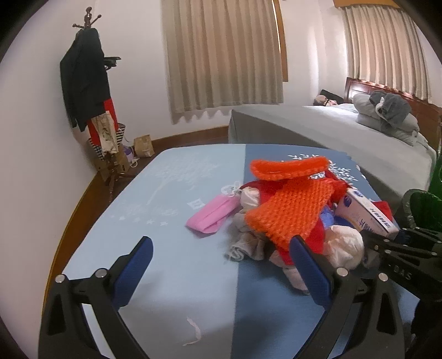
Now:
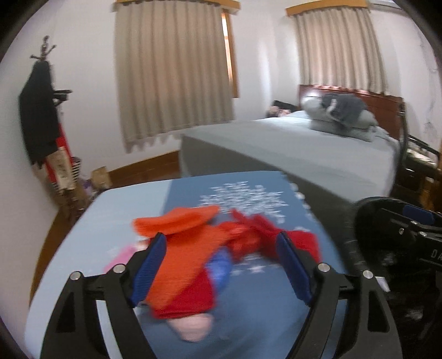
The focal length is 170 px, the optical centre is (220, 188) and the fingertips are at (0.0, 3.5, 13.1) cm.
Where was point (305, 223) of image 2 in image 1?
[374, 197]
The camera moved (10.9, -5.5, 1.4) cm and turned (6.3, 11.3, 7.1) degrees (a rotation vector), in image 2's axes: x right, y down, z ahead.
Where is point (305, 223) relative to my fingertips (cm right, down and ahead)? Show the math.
In image 1: (374, 197)
Lens distortion: too large to triangulate
Depth ≈ 29.4 cm
Right of the camera ≈ 16.5 cm
Down from the camera ≈ 6.8 cm
Offset = (right, down, depth) - fingertips = (16.5, 6.8, 29.4) - (0.0, 3.5, 13.1) = (16.5, 3.3, 16.3) cm
Would the fingertips close on that exact spot? no
